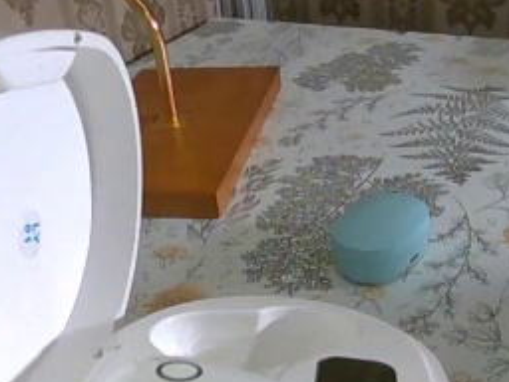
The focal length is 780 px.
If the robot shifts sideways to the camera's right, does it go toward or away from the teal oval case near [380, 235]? toward
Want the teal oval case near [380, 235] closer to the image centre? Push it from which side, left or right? right
